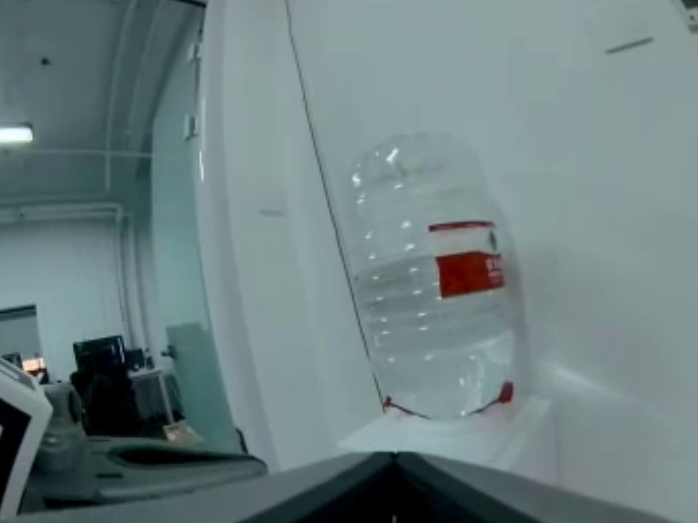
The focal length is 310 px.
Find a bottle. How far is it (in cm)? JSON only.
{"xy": [440, 283], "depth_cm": 41.4}
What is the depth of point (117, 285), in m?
2.984
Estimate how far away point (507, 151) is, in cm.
53.9
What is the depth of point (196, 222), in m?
0.854
